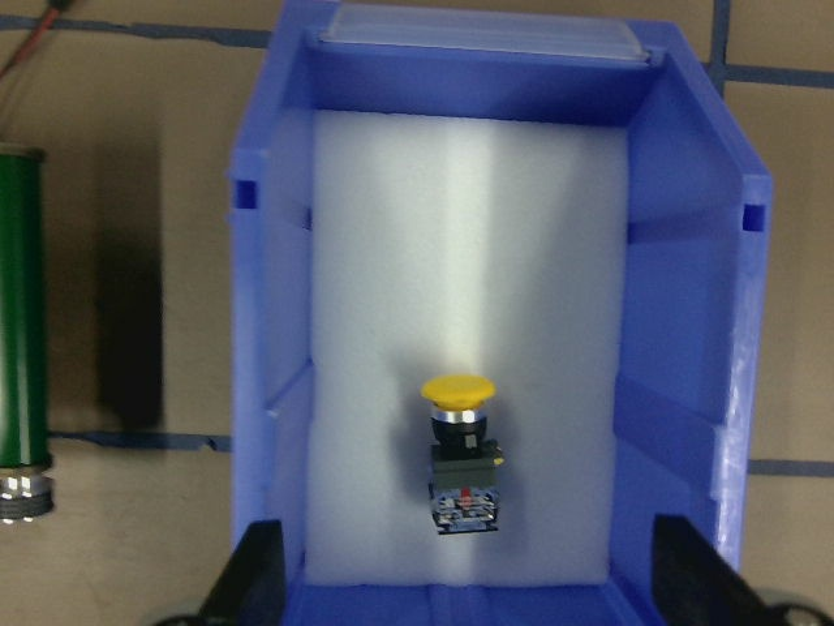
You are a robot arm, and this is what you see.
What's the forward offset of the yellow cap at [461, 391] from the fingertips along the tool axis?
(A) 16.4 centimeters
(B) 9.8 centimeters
A
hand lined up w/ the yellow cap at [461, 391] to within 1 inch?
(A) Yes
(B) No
A
